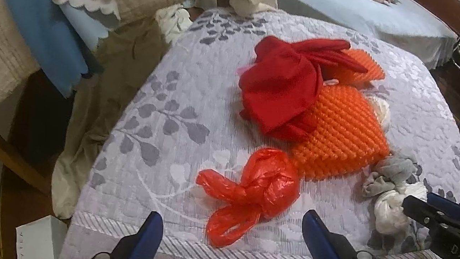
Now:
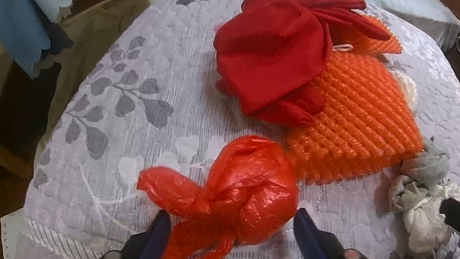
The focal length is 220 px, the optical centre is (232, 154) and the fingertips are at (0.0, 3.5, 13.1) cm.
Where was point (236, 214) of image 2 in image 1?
[261, 195]
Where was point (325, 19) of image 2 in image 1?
[318, 62]
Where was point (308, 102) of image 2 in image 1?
[305, 124]
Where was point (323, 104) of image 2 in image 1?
[315, 125]
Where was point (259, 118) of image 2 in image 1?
[272, 136]
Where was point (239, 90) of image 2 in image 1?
[258, 117]
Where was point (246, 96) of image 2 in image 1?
[264, 121]
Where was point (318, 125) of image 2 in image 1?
[312, 139]
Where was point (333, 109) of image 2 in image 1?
[322, 128]
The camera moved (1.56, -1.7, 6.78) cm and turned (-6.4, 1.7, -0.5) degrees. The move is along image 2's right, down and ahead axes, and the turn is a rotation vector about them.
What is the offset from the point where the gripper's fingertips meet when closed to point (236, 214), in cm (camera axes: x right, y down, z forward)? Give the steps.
Match in image 1: (261, 195)
Lens distortion: small
Corrected for the turn = (261, 195) rotated by (6.4, -1.7, 0.5) degrees = (254, 170)
Parallax in y = 170 - 214 = -44 px
Pixels from centre = 170 - 154 = 16 px
Depth = (focal length * move down - pixels from centre * move ahead) / parallax = (220 * (-1.7) - 16 * 6.78) / (-44) = (-374 - 108.48) / (-44) = -482.48 / (-44) = 11.0 cm
Right of the camera = (x - centre x) * depth / focal length = (236 - 232) * 11.0 / 220 = 0.2 cm
Down from the camera = (y - centre y) * depth / focal length = (214 - 154) * 11.0 / 220 = 3.0 cm
From the fingertips = (right, down, depth) - fingertips = (0.2, 3.0, 11.0) - (0.0, 3.5, 13.1) = (0.2, -0.5, -2.1) cm
Would closing now pinch that exact spot? yes
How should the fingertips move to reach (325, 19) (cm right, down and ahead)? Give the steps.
Match in image 1: (318, 62)
Lens distortion: too large to triangulate
Depth ≈ 14.9 cm
Right of the camera ≈ 7.9 cm
Down from the camera ≈ -11.5 cm
From the fingertips = (right, down, depth) - fingertips = (7.9, -11.5, 14.9) - (0.0, 3.5, 13.1) = (7.9, -15.0, 1.8) cm
Would closing now pinch that exact spot? no
